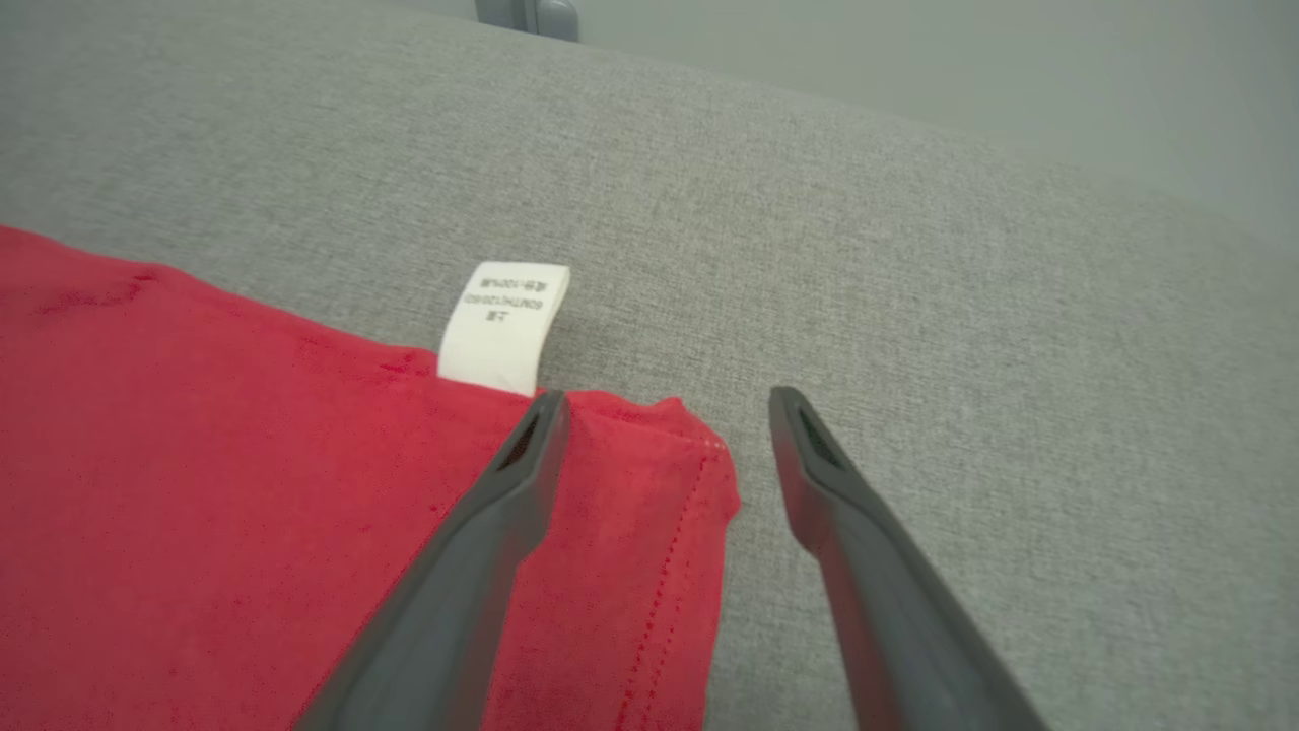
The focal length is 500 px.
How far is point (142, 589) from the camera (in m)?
0.10
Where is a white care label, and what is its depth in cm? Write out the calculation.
Position in the image: (504, 325)
Endpoints: (482, 385), (520, 262)
Size in pixels = √((520 − 482)² + (385 − 262)²) = 129 px
Actual size ≈ 3.2 cm
Depth = focal length × actual size / size in pixels = 500 × 3.2 / 129 = 12.4 cm
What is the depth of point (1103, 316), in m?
0.18
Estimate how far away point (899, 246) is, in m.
0.18
